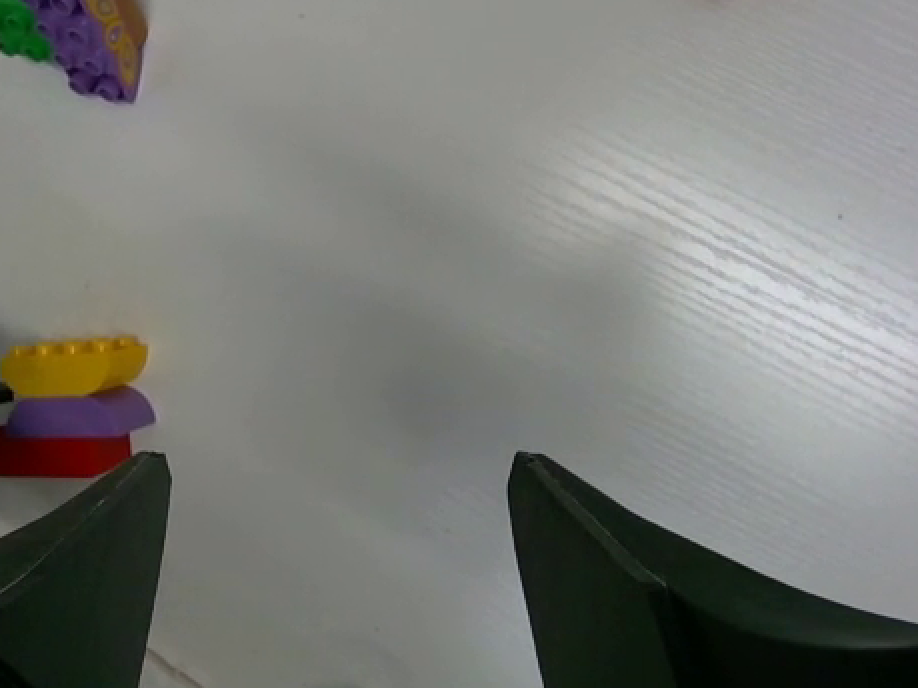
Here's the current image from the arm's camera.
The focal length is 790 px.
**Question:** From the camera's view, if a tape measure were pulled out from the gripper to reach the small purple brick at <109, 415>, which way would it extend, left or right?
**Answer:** Left.

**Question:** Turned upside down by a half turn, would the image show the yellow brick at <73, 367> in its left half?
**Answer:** No.

